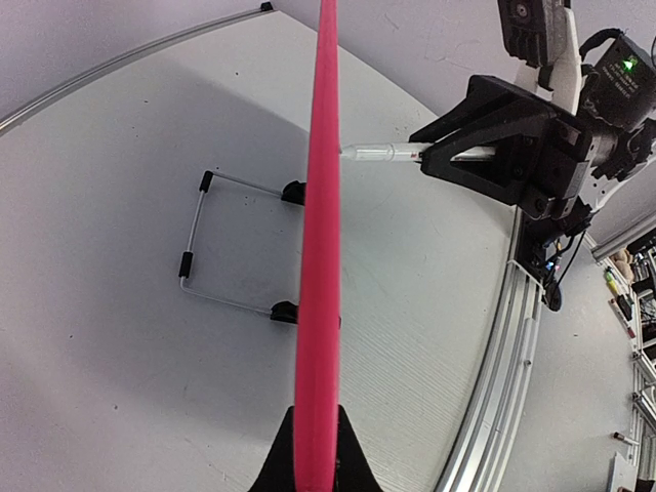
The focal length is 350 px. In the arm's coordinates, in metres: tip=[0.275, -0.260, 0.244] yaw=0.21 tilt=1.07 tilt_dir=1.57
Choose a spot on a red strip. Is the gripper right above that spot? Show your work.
Red strip: at (318, 351)
Going straight down, the gripper lands at: (226, 432)
Offset right in the image ~ -0.020 m (measured parallel to the ground, though from here the point appears right of the landing spot)
Offset up in the image ~ 0.005 m
Image right, in the arm's axes = (cos(yaw), sin(yaw)) = (cos(0.21), sin(0.21)) = (0.978, 0.208)
Image up, in the arm's axes = (-sin(yaw), cos(yaw)) = (-0.208, 0.978)
Move = offset right * image right + offset up * image up = -0.020 * (0.978, 0.208) + 0.005 * (-0.208, 0.978) = (-0.021, 0.001) m
Goal = tip + move = (0.275, -0.260) + (-0.021, 0.001) = (0.254, -0.259) m
Length of the move = sqrt((-0.021)**2 + 0.001**2) = 0.021 m
Lined up (within 0.02 m)? 0.021 >= 0.02, so no
